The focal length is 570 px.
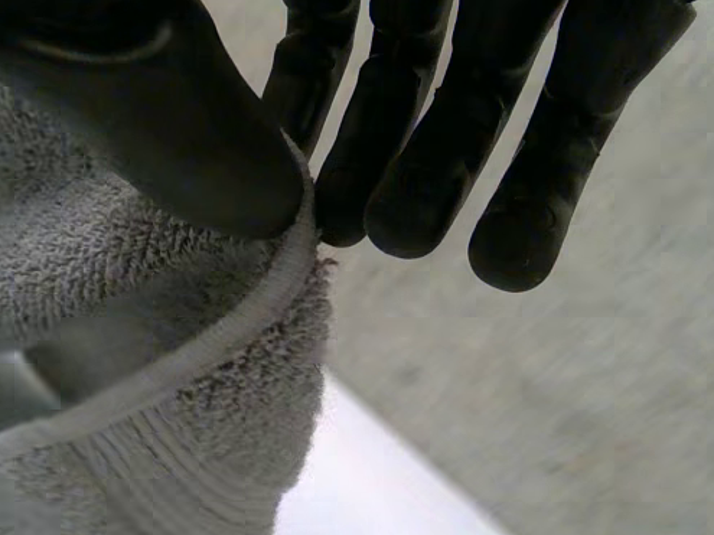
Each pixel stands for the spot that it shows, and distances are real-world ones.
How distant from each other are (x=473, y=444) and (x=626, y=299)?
24.5 cm

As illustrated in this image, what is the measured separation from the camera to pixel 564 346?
646 mm

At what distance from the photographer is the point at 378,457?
2.139 feet

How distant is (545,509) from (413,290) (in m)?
0.302

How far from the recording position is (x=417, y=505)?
0.617 meters

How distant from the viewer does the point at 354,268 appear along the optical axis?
0.736 metres

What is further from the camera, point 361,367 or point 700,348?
point 361,367

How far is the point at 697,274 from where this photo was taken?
594mm

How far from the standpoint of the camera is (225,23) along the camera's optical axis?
0.784 m

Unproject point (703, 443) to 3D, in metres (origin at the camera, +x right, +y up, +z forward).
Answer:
(0.364, -0.185, 0.601)

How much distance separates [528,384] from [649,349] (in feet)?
0.435

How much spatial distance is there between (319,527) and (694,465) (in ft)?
1.333

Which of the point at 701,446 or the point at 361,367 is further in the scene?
the point at 361,367

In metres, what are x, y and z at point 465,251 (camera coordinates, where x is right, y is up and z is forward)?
(0.128, 0.018, 0.683)

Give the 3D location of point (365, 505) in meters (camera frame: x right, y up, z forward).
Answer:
(0.009, -0.239, 0.563)

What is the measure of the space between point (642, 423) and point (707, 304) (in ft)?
0.468

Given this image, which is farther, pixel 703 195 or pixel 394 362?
pixel 394 362

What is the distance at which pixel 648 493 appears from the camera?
62.4cm

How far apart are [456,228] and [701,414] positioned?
32.5cm

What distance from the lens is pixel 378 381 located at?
0.732m

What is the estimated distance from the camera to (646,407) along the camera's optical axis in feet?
2.030
